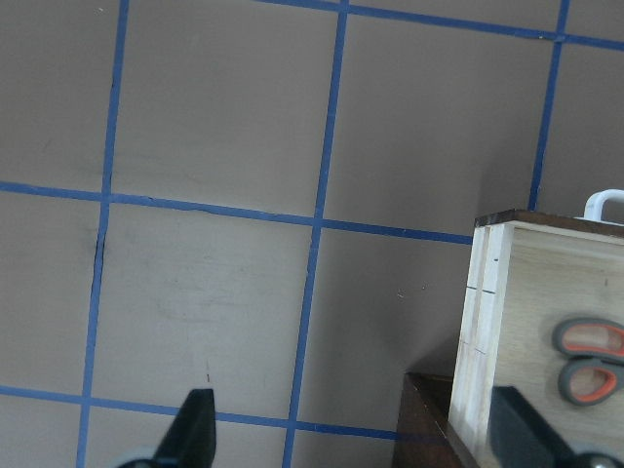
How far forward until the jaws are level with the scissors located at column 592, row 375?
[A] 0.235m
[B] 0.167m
A
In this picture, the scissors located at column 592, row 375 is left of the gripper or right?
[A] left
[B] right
B
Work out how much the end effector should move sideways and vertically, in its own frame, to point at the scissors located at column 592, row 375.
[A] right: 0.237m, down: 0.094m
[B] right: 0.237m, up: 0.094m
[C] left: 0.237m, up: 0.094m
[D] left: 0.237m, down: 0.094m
A
